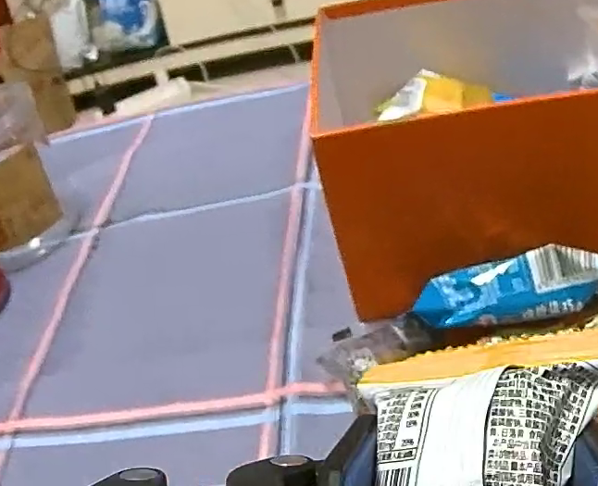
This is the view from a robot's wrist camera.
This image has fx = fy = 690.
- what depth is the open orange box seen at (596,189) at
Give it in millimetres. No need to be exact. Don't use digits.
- Two hundred seventy-seven millimetres
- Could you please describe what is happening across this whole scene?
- An open orange box with a few packets inside stands on a cloth with pink and light blue lines. In front of it are several wrapped packets, including a blue one and a white and yellow one covered in printed text near the dark gripper parts at the bottom edge. A clear container with a brown label sits on the left, and there are pale furniture and assorted items in the background.
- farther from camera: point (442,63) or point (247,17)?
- Point (247,17)
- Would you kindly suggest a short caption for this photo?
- Wrapped packets beside an open orange box on a checked cloth.
